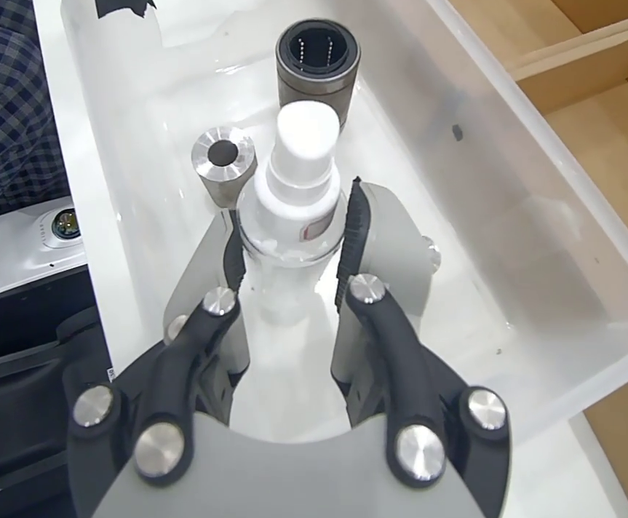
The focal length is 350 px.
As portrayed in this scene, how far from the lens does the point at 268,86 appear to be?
0.878ft

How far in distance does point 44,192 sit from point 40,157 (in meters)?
0.074

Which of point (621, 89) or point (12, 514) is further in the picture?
point (12, 514)

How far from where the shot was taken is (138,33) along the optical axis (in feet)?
0.689

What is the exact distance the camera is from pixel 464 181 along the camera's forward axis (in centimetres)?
21.5

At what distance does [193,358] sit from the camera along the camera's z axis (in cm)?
7.8

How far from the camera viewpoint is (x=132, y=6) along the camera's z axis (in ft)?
0.631

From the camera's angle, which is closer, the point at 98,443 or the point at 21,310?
the point at 98,443

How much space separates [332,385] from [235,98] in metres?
0.223

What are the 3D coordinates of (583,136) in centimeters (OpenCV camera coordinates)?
(21.3, -9.5, 26.2)

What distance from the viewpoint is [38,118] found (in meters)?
0.391

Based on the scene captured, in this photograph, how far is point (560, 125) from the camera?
263 mm

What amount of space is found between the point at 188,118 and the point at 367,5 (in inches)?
6.26

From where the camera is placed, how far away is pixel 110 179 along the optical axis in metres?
0.147

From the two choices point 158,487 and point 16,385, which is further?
point 16,385

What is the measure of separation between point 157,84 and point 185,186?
0.092 m

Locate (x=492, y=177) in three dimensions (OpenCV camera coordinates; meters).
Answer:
(0.099, -0.045, 0.192)

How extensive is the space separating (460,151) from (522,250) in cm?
6.7

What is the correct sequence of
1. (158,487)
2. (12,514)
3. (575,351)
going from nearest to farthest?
(158,487) → (575,351) → (12,514)

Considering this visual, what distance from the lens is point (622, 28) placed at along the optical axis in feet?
0.677

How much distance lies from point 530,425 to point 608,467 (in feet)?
0.456

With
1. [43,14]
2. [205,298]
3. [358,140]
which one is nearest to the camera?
[205,298]

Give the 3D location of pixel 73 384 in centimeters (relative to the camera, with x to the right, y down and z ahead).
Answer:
(-35.5, 18.4, 51.3)
